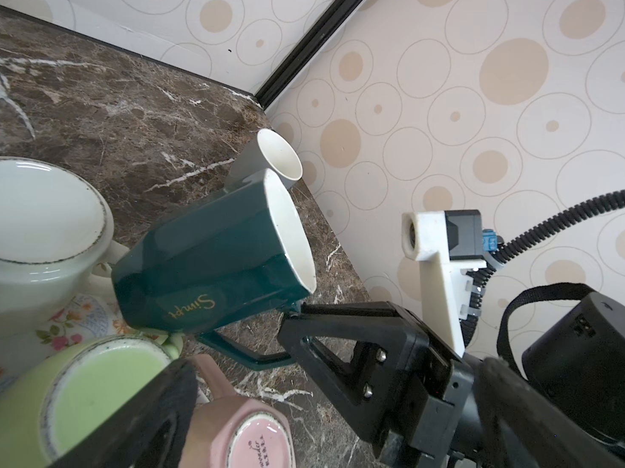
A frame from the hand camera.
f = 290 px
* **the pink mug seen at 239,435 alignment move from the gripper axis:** 5.3 centimetres to the left / 9.0 centimetres down
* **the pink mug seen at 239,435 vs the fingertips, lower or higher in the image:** lower
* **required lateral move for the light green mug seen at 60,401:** left
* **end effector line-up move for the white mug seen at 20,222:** 17.5 centimetres to the left / 1.1 centimetres up
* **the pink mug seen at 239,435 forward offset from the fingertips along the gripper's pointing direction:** 2.9 centimetres
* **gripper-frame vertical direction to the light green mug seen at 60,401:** down
